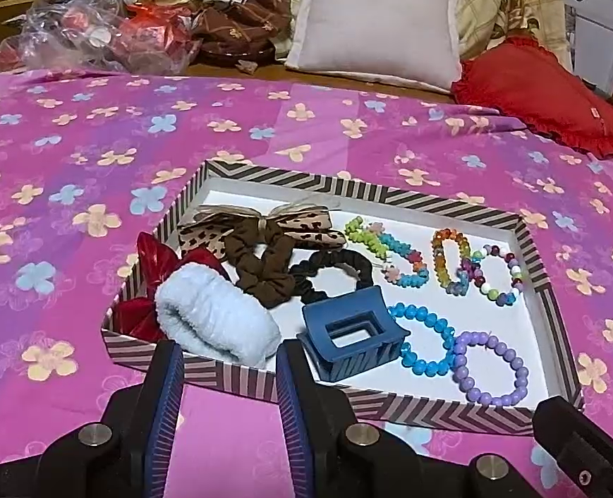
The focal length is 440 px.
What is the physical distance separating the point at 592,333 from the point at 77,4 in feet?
3.699

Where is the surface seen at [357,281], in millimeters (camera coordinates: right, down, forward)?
(42, 26, 346)

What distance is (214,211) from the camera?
1.175 ft

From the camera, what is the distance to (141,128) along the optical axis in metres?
0.543

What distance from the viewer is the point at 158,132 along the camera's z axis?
53.9 centimetres

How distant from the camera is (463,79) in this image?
886mm

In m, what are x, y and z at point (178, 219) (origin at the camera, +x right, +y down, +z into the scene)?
(-0.110, -0.025, 0.361)

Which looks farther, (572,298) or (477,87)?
(477,87)

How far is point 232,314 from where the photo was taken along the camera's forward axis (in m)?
0.272

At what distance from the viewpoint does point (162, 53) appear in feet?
2.611

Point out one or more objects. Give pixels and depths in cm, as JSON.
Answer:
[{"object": "white scrunchie", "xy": [218, 322], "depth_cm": 26.7}, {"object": "leopard bow", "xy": [267, 223], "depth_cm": 36.6}]

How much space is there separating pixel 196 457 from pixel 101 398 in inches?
3.00

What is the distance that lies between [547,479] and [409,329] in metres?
0.161

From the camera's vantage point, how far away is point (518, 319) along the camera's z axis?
347 millimetres

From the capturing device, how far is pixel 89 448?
0.220ft

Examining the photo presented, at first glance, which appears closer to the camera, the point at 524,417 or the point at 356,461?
the point at 356,461

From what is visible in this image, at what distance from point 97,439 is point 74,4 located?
42.19 inches
